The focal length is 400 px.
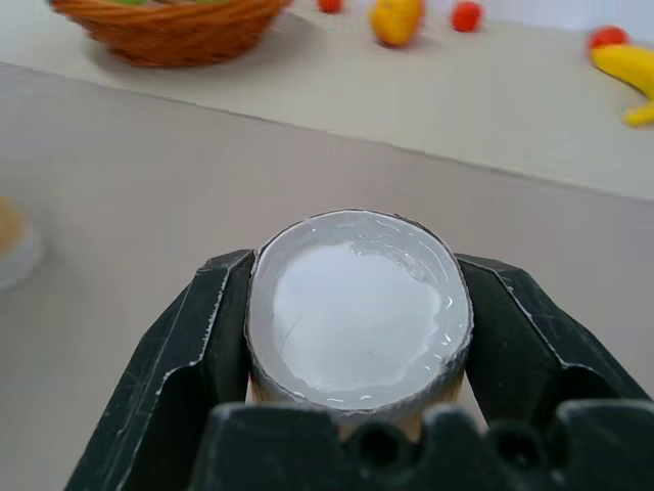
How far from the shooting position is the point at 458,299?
84 millimetres

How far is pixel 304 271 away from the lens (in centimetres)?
9.3

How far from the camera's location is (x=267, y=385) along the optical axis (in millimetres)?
77

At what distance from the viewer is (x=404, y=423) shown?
0.230 feet

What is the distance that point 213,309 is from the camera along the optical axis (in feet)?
0.224

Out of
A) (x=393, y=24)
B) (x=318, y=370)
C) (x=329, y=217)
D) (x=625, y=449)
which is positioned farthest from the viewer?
(x=393, y=24)

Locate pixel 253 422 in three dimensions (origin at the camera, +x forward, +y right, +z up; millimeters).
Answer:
(54, -9, -24)

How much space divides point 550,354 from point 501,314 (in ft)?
0.044

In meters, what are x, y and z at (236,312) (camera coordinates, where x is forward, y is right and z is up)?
(0.079, -0.017, -0.014)

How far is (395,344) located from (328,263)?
0.025 m

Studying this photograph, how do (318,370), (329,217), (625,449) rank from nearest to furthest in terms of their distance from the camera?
(625,449) < (318,370) < (329,217)

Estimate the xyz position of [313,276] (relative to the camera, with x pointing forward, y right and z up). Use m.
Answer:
(0.092, -0.002, -0.008)

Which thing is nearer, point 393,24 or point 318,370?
point 318,370

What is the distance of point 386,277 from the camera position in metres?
0.090

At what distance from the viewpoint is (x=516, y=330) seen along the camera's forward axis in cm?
6.8

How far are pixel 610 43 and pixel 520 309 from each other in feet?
2.073

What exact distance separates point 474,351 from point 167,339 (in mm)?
61

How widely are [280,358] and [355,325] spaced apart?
1.7 cm

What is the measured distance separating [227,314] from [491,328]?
50 millimetres

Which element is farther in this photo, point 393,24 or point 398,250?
point 393,24

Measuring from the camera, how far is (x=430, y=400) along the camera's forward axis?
0.238 ft

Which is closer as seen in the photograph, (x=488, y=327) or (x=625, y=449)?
(x=625, y=449)

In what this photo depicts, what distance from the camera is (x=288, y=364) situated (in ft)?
0.256
